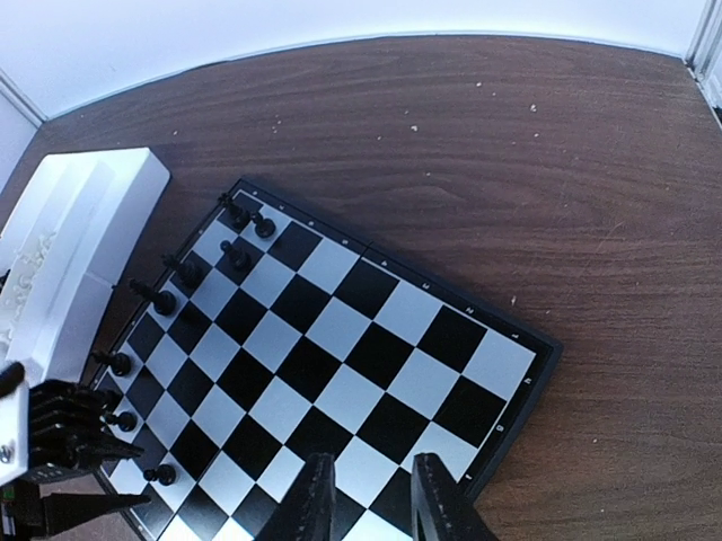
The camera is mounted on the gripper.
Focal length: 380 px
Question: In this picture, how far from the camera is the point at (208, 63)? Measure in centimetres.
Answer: ~45 cm

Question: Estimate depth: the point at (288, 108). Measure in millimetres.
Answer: ~365 mm

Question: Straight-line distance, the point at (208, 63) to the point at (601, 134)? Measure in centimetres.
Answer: ~49 cm

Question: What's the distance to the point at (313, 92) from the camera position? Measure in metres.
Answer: ~0.37 m

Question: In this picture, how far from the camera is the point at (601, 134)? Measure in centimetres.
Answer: ~28 cm

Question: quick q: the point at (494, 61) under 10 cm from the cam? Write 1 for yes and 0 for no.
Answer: 0

